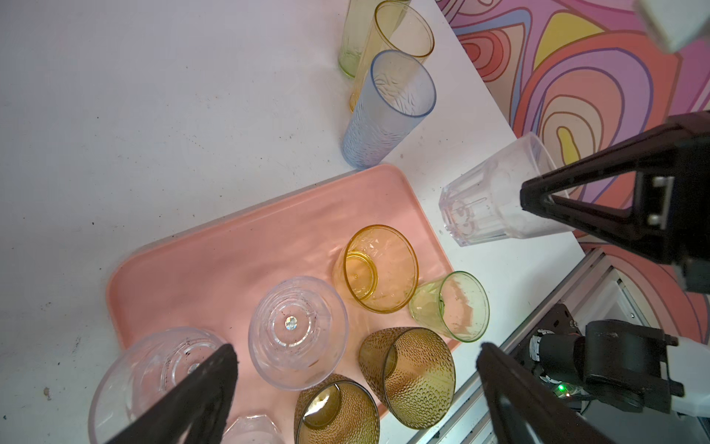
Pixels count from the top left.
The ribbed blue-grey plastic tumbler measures 76 millimeters across.
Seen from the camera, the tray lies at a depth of 269 millimeters.
